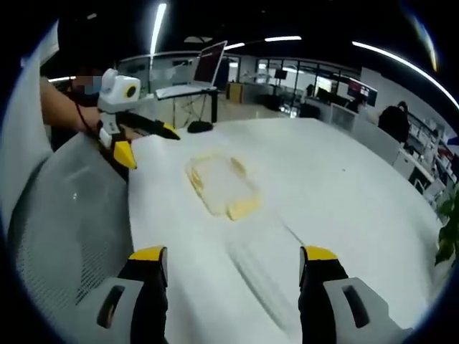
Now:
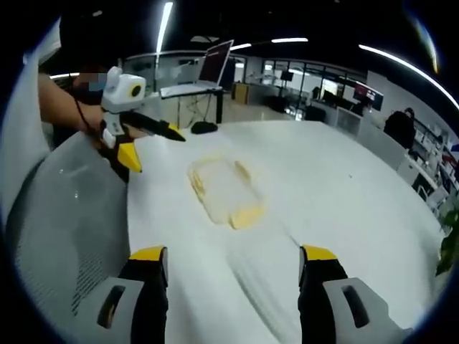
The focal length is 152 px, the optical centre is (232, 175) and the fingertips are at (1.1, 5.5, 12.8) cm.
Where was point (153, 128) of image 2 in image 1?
[149, 128]
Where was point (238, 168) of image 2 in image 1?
[234, 164]
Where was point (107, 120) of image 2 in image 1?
[104, 120]
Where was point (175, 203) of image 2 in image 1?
[174, 198]
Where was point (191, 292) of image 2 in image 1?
[190, 290]
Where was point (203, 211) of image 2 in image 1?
[201, 204]
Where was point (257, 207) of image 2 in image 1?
[252, 199]
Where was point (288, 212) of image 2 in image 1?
[284, 205]
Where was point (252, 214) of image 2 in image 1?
[249, 206]
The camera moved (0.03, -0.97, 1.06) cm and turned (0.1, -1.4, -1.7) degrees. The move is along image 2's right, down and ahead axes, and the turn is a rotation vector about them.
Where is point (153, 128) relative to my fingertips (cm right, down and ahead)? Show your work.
In image 1: (149, 128)
Lens distortion: too large to triangulate
Depth: about 26.0 cm
Right of the camera: about -15.4 cm
Down from the camera: about -9.3 cm
From the fingertips = (right, down, depth) - fingertips = (-15.4, -9.3, 26.0) - (1.1, 5.5, 12.8) = (-16.5, -14.8, 13.2) cm
Between the fingers? no
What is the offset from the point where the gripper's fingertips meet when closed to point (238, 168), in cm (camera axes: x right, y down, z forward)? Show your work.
In image 1: (234, 164)
Lens distortion: small
With the camera's turn undone = (234, 164) rotated by (-0.1, 1.4, 1.7) degrees = (238, 164)
Disparity in y = 164 - 168 = -4 px, too small to triangulate
Depth: about 33.5 cm
Right of the camera = (x - centre x) * depth / focal length = (238 - 232) * 33.5 / 152 = 1.3 cm
Down from the camera = (y - centre y) * depth / focal length = (168 - 175) * 33.5 / 152 = -1.5 cm
From the fingertips = (right, down, depth) - fingertips = (1.3, -1.5, 33.5) - (1.1, 5.5, 12.8) = (0.2, -7.0, 20.7) cm
Between the fingers? no
